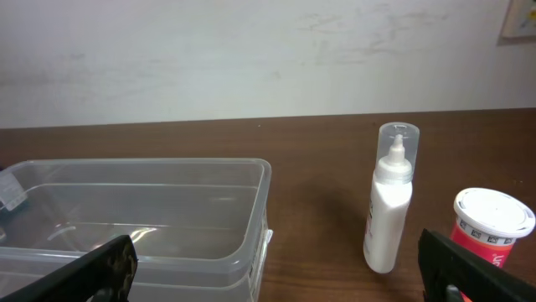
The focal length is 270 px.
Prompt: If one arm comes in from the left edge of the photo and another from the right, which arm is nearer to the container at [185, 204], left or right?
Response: Left.

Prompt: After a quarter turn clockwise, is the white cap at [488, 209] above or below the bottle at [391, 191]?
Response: Below.

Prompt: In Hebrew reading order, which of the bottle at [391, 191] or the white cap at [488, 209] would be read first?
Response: The white cap.

